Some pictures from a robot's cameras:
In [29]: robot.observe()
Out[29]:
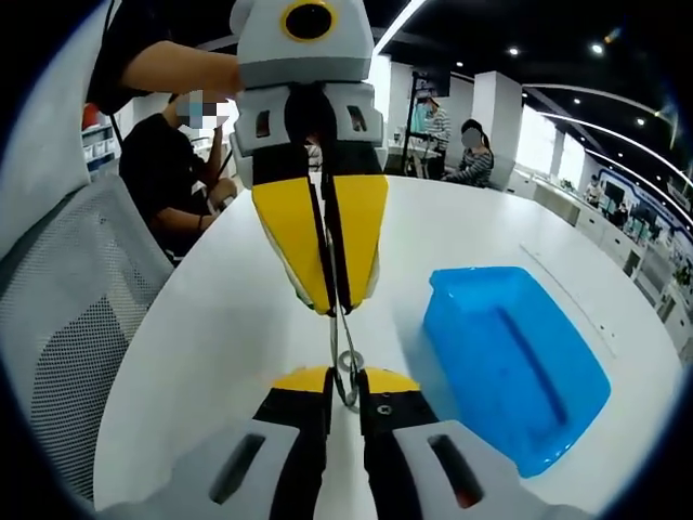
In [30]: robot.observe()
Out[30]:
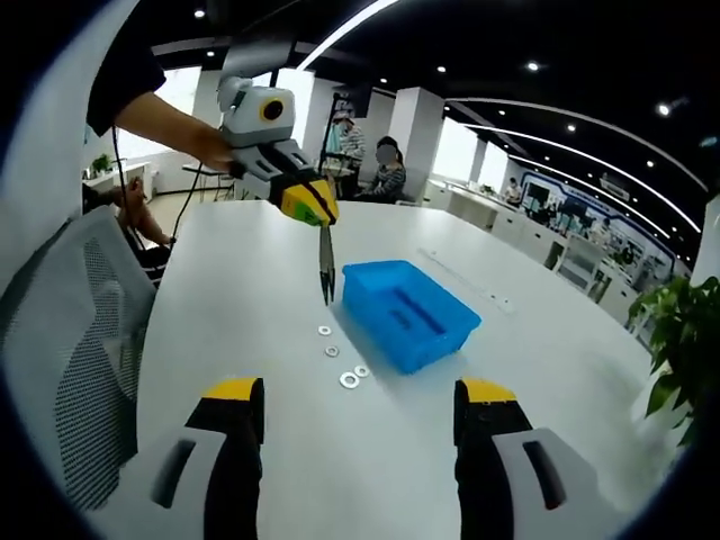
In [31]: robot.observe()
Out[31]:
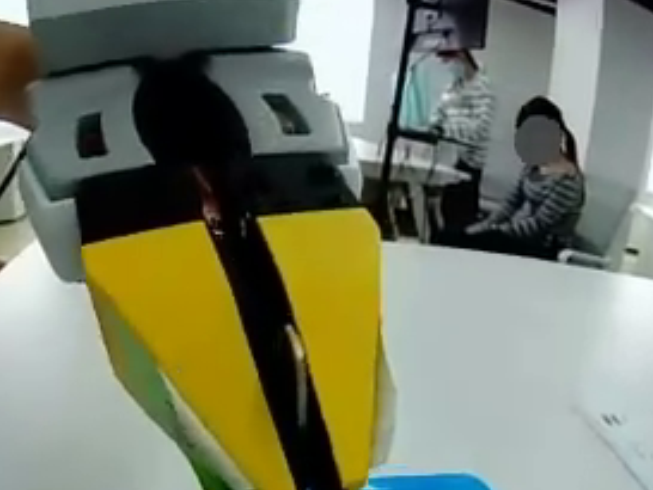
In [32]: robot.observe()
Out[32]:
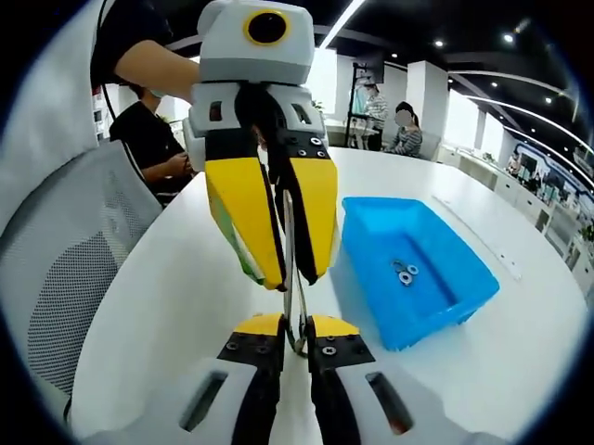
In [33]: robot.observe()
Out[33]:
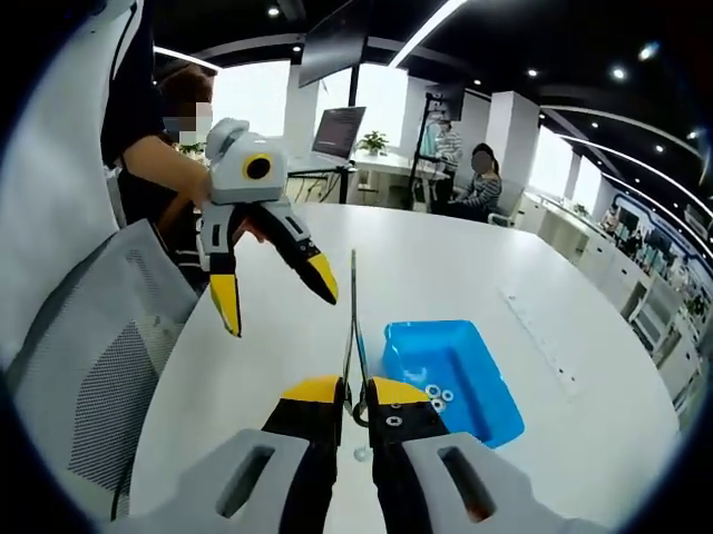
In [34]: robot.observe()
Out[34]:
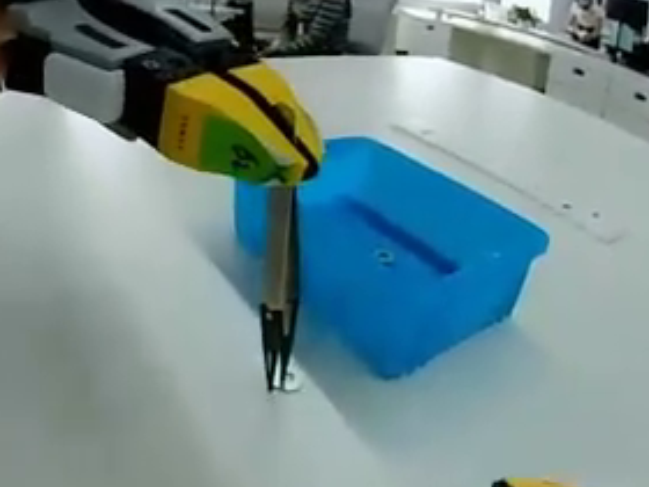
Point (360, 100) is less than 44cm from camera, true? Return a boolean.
False
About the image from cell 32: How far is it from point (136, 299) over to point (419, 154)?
243.7cm or so.
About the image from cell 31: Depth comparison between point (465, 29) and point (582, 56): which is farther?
It would be point (582, 56).
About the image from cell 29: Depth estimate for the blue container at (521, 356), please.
15.5cm, roughly.
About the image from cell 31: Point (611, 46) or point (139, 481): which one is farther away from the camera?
Point (611, 46) sits farther back.
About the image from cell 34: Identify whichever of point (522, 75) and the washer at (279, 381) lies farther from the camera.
Point (522, 75) is further.
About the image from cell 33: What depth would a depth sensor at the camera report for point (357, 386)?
24.5cm or so.
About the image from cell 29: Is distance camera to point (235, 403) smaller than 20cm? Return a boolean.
True
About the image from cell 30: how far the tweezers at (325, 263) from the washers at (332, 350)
Just about 10.1cm.
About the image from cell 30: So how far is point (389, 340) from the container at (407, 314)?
Looks like 9.4cm.
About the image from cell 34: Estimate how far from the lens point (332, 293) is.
Depth: 24.3cm.
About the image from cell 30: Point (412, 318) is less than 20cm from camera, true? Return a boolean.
False
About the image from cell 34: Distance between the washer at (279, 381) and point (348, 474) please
Straight line: 5.4cm.
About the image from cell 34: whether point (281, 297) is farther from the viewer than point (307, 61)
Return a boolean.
False
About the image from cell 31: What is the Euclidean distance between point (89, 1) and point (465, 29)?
About 186.5cm apart.
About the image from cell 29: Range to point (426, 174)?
Roughly 218.9cm.
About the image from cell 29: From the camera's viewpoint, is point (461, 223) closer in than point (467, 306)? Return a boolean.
False
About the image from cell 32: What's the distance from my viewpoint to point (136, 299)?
I'd say 13.8cm.
